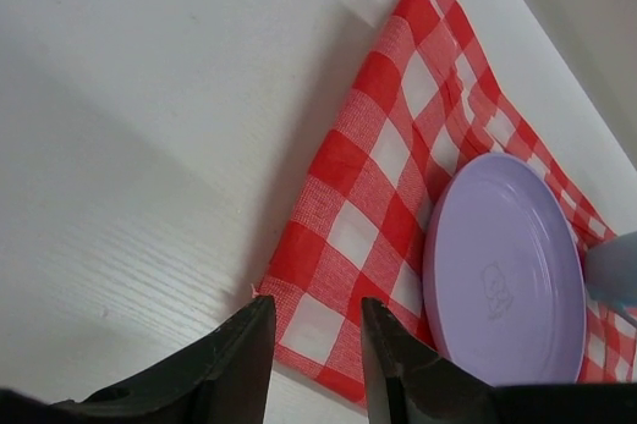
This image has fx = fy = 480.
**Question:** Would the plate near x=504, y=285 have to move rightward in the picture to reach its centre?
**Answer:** No.

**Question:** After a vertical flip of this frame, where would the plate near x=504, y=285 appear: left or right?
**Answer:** Right.

